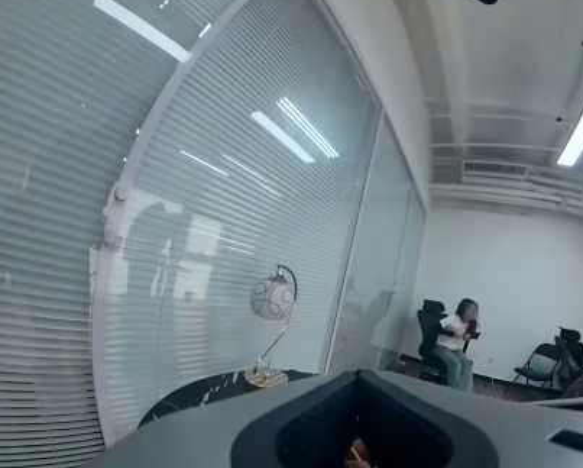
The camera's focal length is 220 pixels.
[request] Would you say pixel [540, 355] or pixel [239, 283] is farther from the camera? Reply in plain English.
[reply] Farther: pixel [540, 355]
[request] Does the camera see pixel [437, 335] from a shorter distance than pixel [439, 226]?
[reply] yes
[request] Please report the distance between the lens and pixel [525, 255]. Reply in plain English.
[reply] 1.86 m.
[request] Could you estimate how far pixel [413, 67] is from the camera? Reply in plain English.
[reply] Maybe 1.81 m.
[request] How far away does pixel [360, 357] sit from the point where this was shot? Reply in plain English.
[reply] About 1.49 m from the camera.
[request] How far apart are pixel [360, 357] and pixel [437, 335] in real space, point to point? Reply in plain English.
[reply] About 1.15 m apart.
